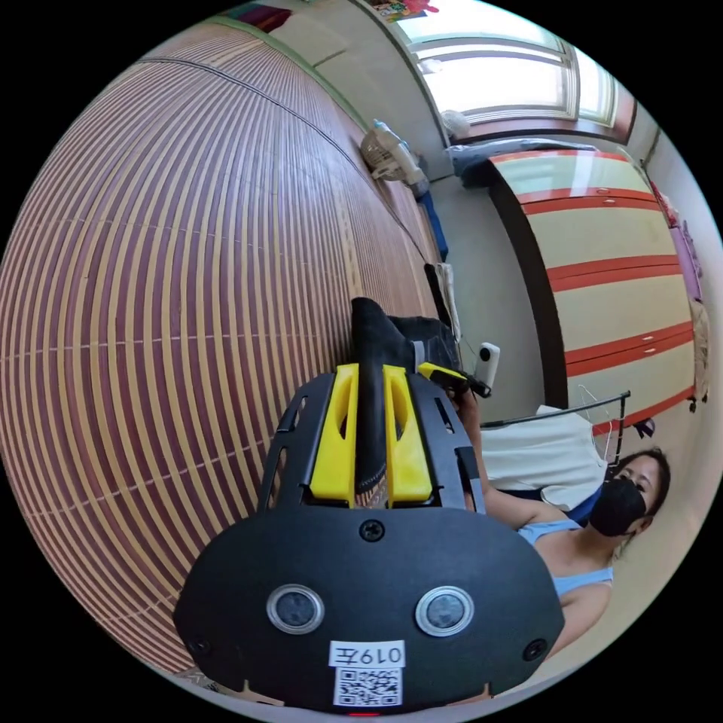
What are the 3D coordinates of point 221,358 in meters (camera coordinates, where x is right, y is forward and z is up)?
(-0.132, 0.165, 0.006)

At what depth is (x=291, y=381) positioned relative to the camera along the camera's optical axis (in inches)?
9.24

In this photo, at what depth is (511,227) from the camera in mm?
1516

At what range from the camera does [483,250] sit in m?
1.884

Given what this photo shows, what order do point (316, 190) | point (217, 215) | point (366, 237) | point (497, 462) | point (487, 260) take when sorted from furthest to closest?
point (487, 260), point (497, 462), point (366, 237), point (316, 190), point (217, 215)

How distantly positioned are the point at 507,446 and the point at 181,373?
55.02 inches

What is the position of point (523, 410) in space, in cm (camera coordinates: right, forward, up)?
(172.1, 191.8, -49.6)

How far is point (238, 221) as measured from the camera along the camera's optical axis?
18.7 centimetres

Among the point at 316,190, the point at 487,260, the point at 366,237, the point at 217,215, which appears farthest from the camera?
the point at 487,260

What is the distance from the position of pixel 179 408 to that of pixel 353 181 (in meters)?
0.725

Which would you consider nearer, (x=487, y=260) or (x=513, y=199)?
(x=513, y=199)

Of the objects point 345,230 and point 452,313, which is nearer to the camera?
point 345,230

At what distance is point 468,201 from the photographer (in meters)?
1.814

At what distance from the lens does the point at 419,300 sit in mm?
822

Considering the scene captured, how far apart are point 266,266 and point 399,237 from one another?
770mm

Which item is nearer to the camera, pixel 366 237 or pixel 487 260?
pixel 366 237

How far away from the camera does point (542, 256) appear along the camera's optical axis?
1.119m

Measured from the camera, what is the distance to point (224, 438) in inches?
6.06

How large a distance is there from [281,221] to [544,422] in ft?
4.866

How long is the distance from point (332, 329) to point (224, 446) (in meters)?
0.215

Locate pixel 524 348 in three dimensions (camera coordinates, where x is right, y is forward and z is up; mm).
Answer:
(1662, 1854, 175)

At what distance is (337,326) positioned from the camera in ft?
1.056

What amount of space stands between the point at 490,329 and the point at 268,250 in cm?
228.7
